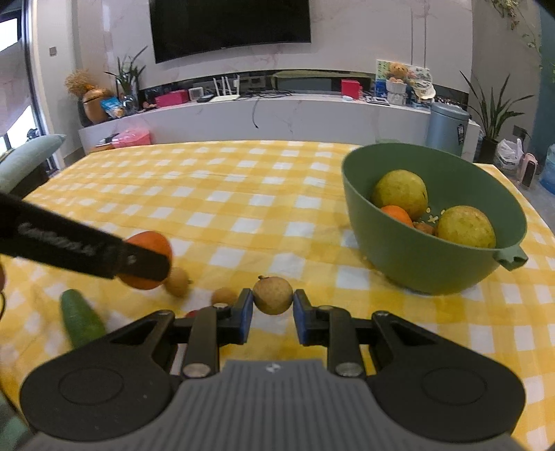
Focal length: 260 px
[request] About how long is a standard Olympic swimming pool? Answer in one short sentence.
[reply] An Olympic swimming pool is 50 metres long.
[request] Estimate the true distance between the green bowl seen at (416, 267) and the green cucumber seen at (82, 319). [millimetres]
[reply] 260
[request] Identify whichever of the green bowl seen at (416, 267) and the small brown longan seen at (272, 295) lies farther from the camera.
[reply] green bowl
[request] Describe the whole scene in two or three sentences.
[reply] A table with a yellow and white checked cloth holds a green bowl with several round, fruit-like items in it. Black gripper fingers hold a small brown round item in the foreground, and more produce lies on the left side of the table. Behind the table is a white ledge with plants and assorted household items, and a dark screen hangs on the wall.
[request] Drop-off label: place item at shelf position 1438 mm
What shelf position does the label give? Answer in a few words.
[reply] 1438 mm
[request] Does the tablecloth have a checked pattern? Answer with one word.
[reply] Yes
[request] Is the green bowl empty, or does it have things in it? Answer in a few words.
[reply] It has things in it
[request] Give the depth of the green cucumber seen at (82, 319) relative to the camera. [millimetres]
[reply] 155
